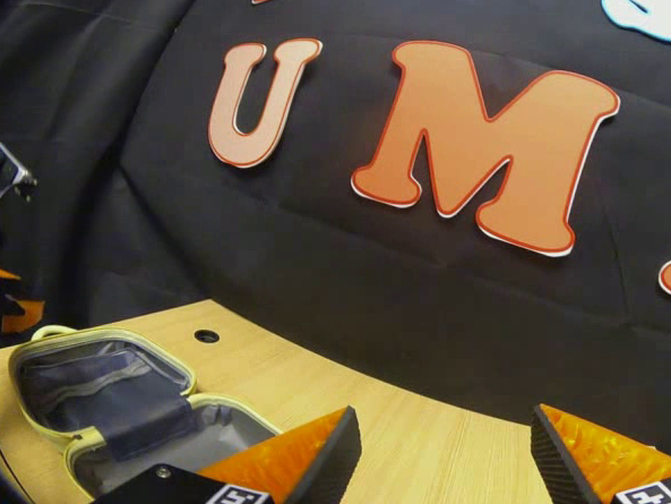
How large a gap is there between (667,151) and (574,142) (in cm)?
14.7

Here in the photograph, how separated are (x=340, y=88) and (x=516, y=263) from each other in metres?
0.45

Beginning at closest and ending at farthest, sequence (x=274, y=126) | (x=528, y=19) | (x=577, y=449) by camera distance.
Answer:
(x=577, y=449)
(x=528, y=19)
(x=274, y=126)

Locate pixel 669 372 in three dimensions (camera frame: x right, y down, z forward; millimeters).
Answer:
(518, 234, 376)

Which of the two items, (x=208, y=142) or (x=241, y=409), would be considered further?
(x=208, y=142)

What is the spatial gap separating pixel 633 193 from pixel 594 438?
46.2 cm

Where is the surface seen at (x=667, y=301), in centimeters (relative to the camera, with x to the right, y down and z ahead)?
(47.3, 8.8, 36.7)

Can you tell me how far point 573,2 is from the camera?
37.3 centimetres

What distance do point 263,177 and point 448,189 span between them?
362 millimetres

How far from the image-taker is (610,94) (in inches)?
14.48

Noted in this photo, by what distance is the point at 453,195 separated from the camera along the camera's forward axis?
0.51 meters

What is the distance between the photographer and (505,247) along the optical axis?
19.08 inches

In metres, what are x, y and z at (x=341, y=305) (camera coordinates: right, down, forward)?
(0.008, 0.109, 0.665)

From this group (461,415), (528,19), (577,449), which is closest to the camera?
(577,449)

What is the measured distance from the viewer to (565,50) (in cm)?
39.6

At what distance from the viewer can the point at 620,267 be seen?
40.1cm

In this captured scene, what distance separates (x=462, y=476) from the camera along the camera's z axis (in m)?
0.43

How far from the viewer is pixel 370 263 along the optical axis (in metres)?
0.61

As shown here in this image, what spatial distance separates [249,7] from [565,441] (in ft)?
3.57

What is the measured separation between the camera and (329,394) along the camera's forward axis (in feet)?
2.03

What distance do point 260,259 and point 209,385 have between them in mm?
296

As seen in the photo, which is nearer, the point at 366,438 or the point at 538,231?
the point at 538,231

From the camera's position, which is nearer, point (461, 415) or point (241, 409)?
point (241, 409)
